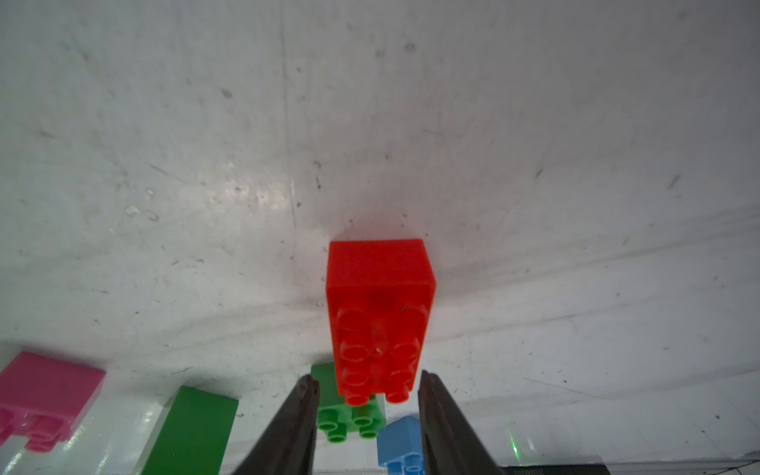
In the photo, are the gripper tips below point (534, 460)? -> No.
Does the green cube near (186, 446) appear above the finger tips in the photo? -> No.
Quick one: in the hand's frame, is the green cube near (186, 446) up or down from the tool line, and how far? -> 1.9 inches down.
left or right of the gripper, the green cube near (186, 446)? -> Left.
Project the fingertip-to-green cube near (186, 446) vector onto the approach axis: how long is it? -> 0.3 inches.
